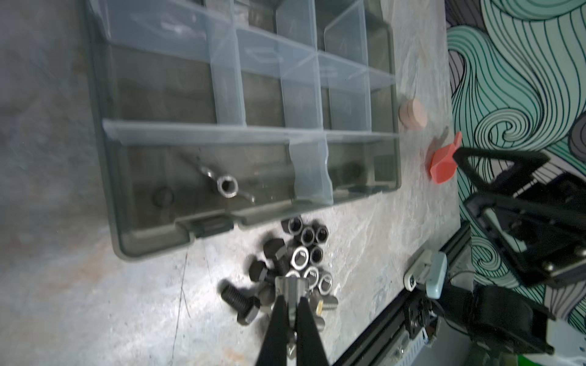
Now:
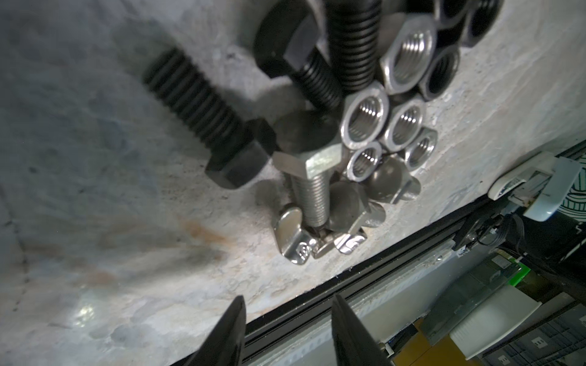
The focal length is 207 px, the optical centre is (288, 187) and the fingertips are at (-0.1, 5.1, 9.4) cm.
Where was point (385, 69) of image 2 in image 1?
[292, 264]
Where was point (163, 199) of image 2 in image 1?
[218, 339]
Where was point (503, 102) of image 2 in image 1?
[365, 243]
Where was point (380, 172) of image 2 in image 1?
[309, 299]
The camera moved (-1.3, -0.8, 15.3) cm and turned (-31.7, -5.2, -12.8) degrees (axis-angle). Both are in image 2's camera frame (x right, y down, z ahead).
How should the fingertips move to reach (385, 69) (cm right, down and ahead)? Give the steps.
Match in image 1: (292, 264)
Lens distortion: small, but non-square pixels can throw off triangulation
Estimated depth ≈ 7.4 cm
Right of the camera ≈ 3.5 cm
Down from the camera ≈ -4.0 cm
From the fingertips = (right, down, depth) - fingertips = (3.5, -4.0, 7.4) - (-0.1, 5.1, 9.4) = (3.6, -9.1, -2.0) cm
Between the fingers? no
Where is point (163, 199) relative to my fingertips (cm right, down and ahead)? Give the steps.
Match in image 1: (218, 339)
Lens distortion: small
Corrected for the turn = (218, 339) rotated by (31.7, 5.2, 12.8) degrees = (235, 190)
Disparity in x = 235 - 163 = 72 px
Pixels from centre = 235 - 288 = -53 px
Depth = (focal length × move right - pixels from centre × move ahead) / disparity = (207 × (-1.3) - (-53) × 15.3) / 72 = (-269.1 - (-810.9)) / 72 = 541.8 / 72 = 7.5 cm
Right of the camera = (x - centre x) × depth / focal length = (163 - 288) × 7.5 / 207 = -4.5 cm
Down from the camera = (y - centre y) × depth / focal length = (199 - 187) × 7.5 / 207 = 0.4 cm
From the fingertips = (right, down, depth) - fingertips = (-4.5, 0.4, 7.5) - (-0.1, 5.1, 9.4) = (-4.4, -4.7, -1.9) cm
Between the fingers? no
